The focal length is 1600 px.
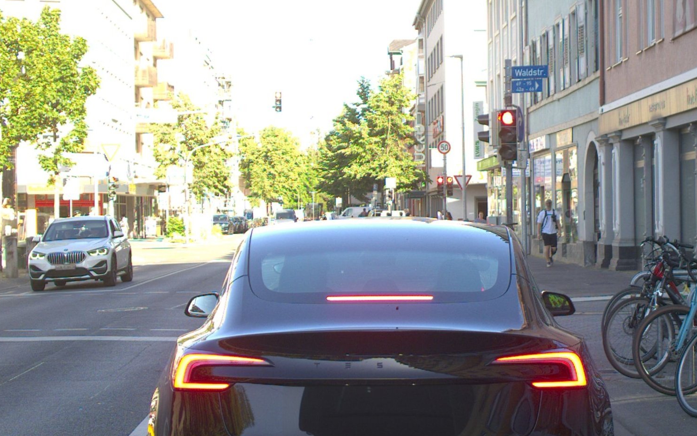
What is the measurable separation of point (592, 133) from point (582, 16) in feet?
11.4

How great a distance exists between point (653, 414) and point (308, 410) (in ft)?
20.7

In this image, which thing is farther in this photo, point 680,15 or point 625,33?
point 625,33

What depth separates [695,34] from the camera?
30466 mm

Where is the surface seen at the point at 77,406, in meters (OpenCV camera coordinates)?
(-2.10, 1.45, 12.49)

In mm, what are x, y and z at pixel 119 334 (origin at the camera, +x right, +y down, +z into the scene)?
(-2783, 1405, 19562)

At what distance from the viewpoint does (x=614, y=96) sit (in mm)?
39821

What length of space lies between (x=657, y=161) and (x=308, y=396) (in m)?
30.0

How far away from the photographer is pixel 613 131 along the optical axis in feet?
133

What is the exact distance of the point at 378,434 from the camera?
5.72 metres

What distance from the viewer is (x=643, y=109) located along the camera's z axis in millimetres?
35662

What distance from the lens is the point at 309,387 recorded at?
5.76 m

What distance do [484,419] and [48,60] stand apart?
132 ft

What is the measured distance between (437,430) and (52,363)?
10.9 metres

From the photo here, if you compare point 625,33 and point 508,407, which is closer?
point 508,407

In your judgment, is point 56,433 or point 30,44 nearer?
point 56,433

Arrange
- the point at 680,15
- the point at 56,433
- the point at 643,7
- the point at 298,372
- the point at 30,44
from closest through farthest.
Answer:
1. the point at 298,372
2. the point at 56,433
3. the point at 680,15
4. the point at 643,7
5. the point at 30,44

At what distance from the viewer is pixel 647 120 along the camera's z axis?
3511 centimetres

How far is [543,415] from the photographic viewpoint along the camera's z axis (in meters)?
5.64

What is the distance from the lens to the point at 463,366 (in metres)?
5.67

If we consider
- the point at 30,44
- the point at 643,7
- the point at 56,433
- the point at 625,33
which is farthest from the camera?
the point at 30,44

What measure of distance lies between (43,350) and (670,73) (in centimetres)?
1892

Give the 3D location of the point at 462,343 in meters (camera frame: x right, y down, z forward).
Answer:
(0.41, 0.45, 5.74)
